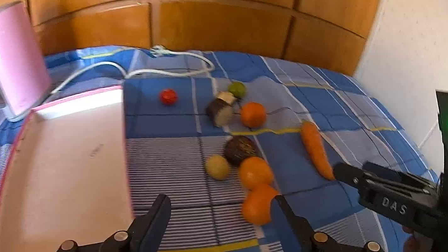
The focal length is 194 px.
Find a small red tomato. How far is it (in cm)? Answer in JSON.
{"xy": [168, 95], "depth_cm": 29.4}
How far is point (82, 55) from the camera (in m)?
0.371
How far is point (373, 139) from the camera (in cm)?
31.8
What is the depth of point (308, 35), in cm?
49.7
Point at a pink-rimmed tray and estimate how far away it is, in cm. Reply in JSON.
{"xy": [61, 166], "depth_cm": 18.7}
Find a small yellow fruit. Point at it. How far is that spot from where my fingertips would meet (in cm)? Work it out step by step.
Where the fingertips would meet: at (219, 196), depth ≈ 13.1 cm
Small yellow fruit: at (217, 167), depth ≈ 20.8 cm
Forward = object depth − fingertip depth = 20.8 − 13.1 = 7.7 cm
Right of the fingertips ≈ -0.3 cm
Down from the fingertips ≈ -1.2 cm
Total distance = √(forward² + right² + down²) = √(7.7² + (-0.3)² + (-1.2)²) = 7.8 cm
